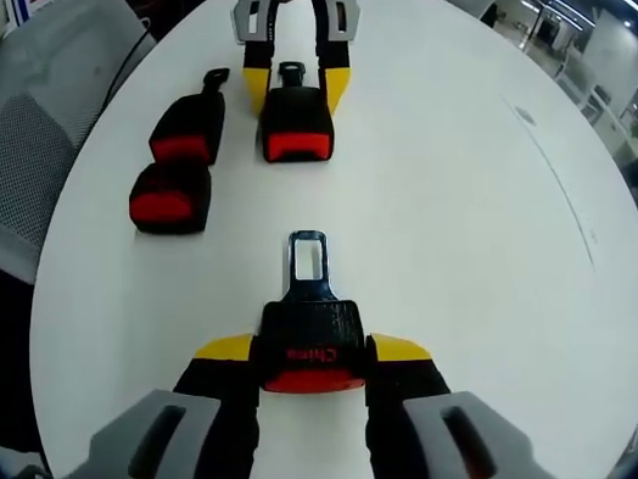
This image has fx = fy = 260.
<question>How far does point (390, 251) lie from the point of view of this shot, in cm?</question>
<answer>16.6</answer>
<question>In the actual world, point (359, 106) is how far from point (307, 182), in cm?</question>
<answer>11.9</answer>
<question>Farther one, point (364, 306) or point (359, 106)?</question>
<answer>point (359, 106)</answer>
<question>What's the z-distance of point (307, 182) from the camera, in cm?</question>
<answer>18.3</answer>
